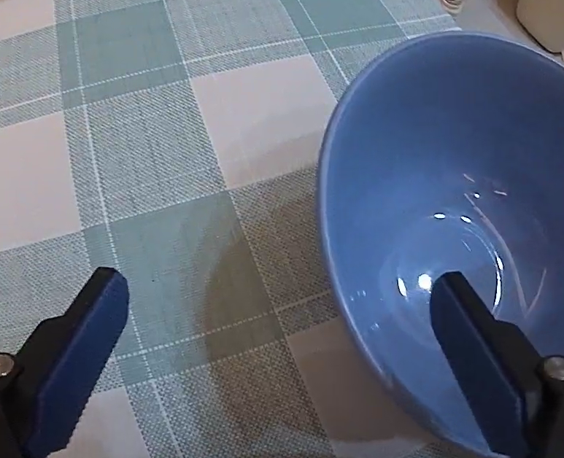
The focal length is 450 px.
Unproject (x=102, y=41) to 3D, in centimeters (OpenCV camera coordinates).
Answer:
(-13.3, -13.4, 28.9)

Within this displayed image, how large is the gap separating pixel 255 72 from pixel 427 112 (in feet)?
0.45

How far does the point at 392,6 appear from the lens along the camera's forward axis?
1.143 ft

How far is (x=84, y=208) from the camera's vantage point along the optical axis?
244mm

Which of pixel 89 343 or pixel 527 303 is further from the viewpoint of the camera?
pixel 527 303

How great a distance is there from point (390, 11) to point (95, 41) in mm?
247

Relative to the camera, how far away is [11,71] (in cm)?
26.8

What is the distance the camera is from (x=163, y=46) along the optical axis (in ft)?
0.97

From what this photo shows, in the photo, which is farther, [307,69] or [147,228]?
[307,69]

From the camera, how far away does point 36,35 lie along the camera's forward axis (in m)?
0.28

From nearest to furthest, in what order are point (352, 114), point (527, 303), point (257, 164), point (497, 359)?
point (497, 359)
point (352, 114)
point (527, 303)
point (257, 164)

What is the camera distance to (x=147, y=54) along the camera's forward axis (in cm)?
29.0

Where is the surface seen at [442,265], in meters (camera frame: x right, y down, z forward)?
(0.088, 0.022, 0.236)

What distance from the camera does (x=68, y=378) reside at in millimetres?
76

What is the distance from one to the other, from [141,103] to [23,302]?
148mm

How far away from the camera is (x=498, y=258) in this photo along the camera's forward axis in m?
0.24

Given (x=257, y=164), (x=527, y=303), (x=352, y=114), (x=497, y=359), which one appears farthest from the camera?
(x=257, y=164)

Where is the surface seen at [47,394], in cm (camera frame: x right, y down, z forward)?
(-4.0, 3.1, 6.8)

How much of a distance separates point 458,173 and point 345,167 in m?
0.10

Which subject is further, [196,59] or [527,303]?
[196,59]

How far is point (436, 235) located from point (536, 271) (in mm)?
68

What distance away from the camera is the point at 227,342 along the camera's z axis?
23.0cm

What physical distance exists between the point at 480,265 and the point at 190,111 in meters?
0.20
